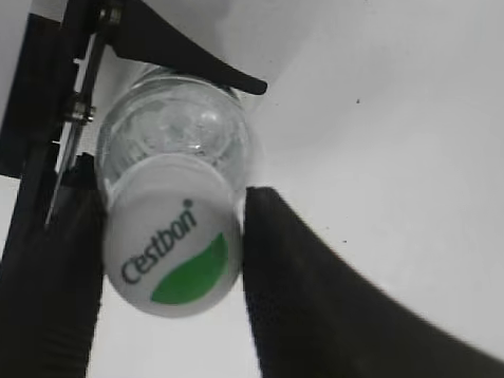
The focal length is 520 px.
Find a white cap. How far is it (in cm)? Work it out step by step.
Position in the image: (171, 249)
Edges: (172, 154), (172, 316)
Size in pixels = 316 - 154 = 162 px
Real size ≈ 3.5 cm
Depth = focal length * real size / size in pixels = 520 * 3.5 / 162 = 11.2 cm
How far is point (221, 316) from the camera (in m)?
0.31
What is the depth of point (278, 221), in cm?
10.0
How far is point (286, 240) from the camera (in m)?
0.09
